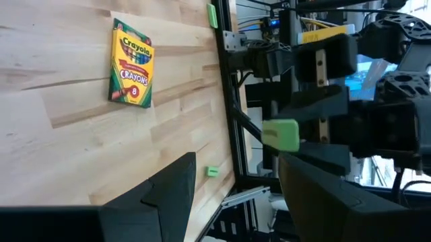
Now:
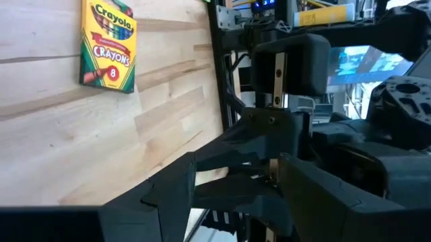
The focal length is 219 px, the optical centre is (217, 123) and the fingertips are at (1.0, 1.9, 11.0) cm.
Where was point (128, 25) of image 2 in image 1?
[147, 52]
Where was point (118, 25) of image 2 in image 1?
[139, 53]
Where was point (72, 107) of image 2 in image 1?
[102, 119]
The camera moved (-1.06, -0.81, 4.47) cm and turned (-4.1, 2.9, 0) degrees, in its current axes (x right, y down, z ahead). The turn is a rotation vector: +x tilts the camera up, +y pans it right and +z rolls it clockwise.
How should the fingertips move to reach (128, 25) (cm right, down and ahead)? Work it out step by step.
In image 1: (147, 52)
Lens distortion: small
Without the rotation = (147, 52) rotated by (4.1, -2.9, 0) degrees = (133, 33)
Shift in y = 33 - 25 = 8 px, too small to triangulate
Depth ≈ 27.7 cm
Right of the camera = (x - centre x) · depth / focal length = (128 - 217) · 27.7 / 219 = -11.3 cm
Down from the camera = (y - centre y) · depth / focal length = (25 - 123) · 27.7 / 219 = -12.4 cm
Offset = (right, down, depth) - fingertips = (-11.3, -12.4, 27.7) - (1.0, 1.9, 11.0) = (-12.3, -14.3, 16.7) cm
Between the fingers? no
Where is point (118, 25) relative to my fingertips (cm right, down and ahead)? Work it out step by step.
In image 1: (139, 53)
Lens distortion: small
Without the rotation = (139, 53) rotated by (4.1, -2.9, 0) degrees = (124, 34)
Shift in y = 34 - 25 = 9 px, too small to triangulate
Depth ≈ 26.1 cm
Right of the camera ≈ -12.0 cm
Down from the camera ≈ -11.7 cm
Offset = (right, down, depth) - fingertips = (-12.0, -11.7, 26.1) - (1.0, 1.9, 11.0) = (-13.0, -13.6, 15.1) cm
Between the fingers? no
